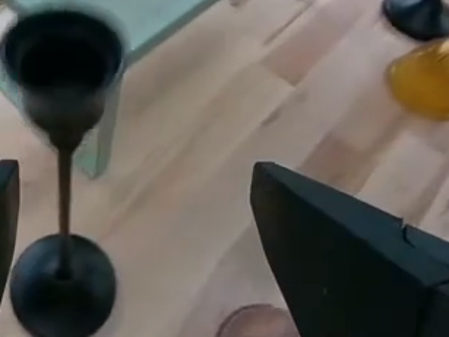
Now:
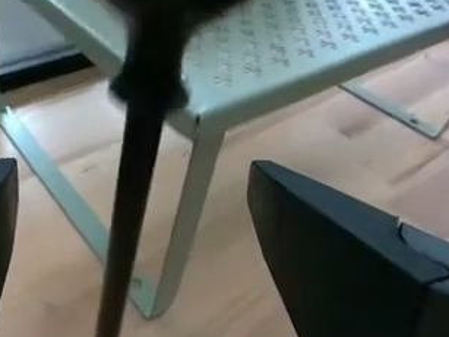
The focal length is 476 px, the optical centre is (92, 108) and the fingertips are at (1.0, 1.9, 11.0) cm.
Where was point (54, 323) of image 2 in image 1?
[29, 195]
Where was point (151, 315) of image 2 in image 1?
[94, 176]
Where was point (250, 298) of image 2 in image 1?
[162, 149]
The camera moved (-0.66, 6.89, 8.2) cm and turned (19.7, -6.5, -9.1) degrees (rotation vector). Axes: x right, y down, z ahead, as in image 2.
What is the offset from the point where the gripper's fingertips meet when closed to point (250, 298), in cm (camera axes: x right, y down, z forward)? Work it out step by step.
Same point in image 1: (162, 149)
Lens distortion: small
Corrected for the turn = (162, 149) rotated by (-19.7, 6.5, 9.1) degrees = (206, 346)
Parallax in y = 346 − 298 = 48 px
Pixels from centre = 346 − 108 = 238 px
Depth = (focal length × move down − pixels from centre × move ahead) / parallax = (476 × 6.89 − 238 × 8.2) / 48 = (3279.64 − 1951.6) / 48 = 1328.04 / 48 = 27.7 cm
Right of the camera = (x − centre x) × depth / focal length = (250 − 92) × 27.7 / 476 = 9.2 cm
Down from the camera = (y − centre y) × depth / focal length = (298 − 108) × 27.7 / 476 = 11.1 cm
From the fingertips = (right, down, depth) − fingertips = (9.2, 11.1, 27.7) − (1.0, 1.9, 11.0) = (8.2, 9.2, 16.7) cm
Is that point where the fingertips would close? no
